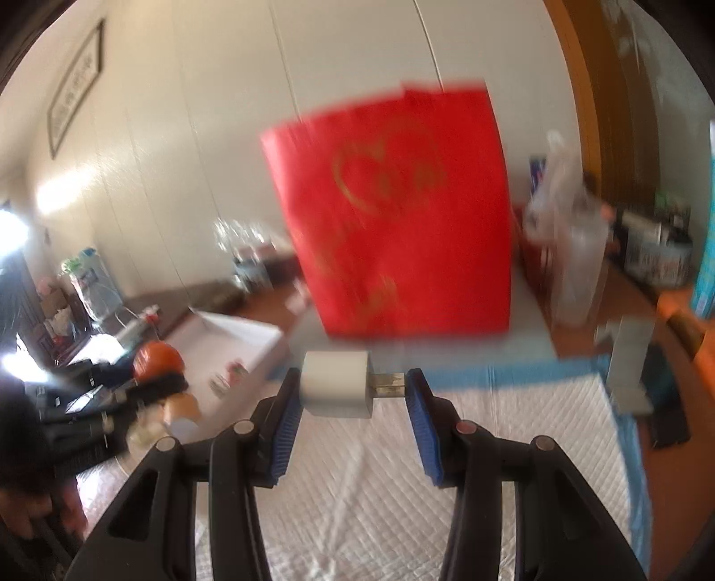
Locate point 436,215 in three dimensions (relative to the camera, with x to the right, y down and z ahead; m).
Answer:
(0.081, -0.086, 0.258)

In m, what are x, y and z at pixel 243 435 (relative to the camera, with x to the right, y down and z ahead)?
(-0.031, 0.038, 0.067)

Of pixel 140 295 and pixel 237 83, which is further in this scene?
pixel 140 295

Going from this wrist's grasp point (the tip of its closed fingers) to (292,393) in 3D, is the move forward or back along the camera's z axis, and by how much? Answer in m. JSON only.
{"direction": "back", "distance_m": 0.031}

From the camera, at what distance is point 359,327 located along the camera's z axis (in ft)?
1.201

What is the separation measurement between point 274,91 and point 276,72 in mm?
63

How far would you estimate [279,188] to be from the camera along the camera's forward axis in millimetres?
298

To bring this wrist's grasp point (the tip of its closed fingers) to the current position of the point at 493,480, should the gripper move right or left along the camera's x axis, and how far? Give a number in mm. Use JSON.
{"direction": "right", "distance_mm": 31}

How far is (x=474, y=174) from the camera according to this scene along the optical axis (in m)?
0.224

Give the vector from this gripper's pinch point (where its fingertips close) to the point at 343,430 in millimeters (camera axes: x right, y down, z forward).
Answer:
(-13, 101, 143)

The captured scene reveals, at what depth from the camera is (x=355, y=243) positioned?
0.302 m

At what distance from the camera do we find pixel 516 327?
13.21 inches

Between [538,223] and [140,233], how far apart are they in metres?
1.483

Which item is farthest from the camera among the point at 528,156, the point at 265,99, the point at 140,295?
the point at 140,295

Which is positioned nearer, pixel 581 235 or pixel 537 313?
pixel 581 235

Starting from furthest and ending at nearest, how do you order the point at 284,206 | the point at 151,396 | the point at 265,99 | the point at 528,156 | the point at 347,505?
the point at 265,99 > the point at 528,156 > the point at 284,206 > the point at 347,505 > the point at 151,396

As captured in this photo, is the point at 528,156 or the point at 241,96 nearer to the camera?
the point at 528,156

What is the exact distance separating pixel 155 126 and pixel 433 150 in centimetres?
110.7

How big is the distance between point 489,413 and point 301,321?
1.111 feet

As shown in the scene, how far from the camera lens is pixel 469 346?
33.2cm

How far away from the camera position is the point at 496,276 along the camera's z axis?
275 millimetres

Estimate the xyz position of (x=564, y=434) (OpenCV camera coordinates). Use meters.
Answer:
(0.204, 0.129, 0.188)

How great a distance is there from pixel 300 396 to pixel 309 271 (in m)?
0.258

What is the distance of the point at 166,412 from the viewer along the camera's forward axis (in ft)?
0.889

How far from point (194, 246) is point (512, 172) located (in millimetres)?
1133

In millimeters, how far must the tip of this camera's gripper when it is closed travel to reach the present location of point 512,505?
189

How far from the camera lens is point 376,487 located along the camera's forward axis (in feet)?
0.682
